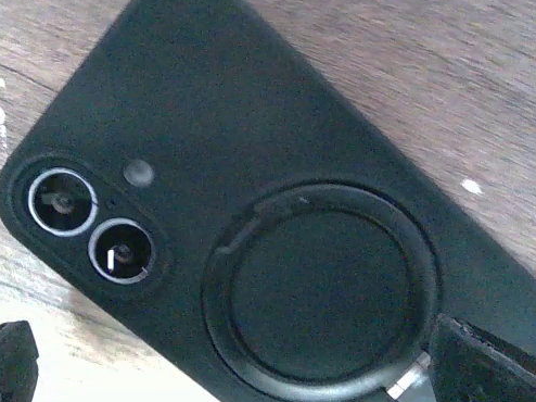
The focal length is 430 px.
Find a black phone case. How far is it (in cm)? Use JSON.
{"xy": [313, 254], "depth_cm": 10.0}
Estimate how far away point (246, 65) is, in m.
0.091
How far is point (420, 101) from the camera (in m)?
0.105
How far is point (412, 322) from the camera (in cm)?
10.2
